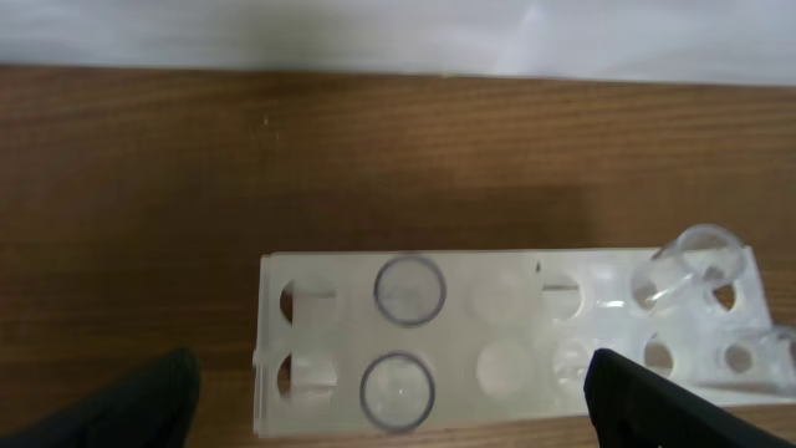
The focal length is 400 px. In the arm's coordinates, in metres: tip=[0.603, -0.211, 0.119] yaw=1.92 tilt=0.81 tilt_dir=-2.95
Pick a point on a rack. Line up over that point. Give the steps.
Rack: pixel (473, 335)
Spot straight below the gripper: (377, 371)
Error right in the image ≈ 0.031 m
Error up in the image ≈ 0.012 m
Image right, in the arm's axes = (cos(yaw), sin(yaw)) = (cos(1.92), sin(1.92)) = (-0.342, 0.940)
Image up, in the arm's axes = (-sin(yaw), cos(yaw)) = (-0.940, -0.342)
Move = error right × image right + error up × image up = 0.031 × (-0.342, 0.940) + 0.012 × (-0.940, -0.342) = (-0.022, 0.025) m
Goal = tip + move = (0.603, -0.211) + (-0.022, 0.025) = (0.581, -0.186) m
Length of the move = √((-0.022)² + 0.025²) = 0.033 m
Lined up before moving (within 0.02 m)? 0.033 ≥ 0.02, so no
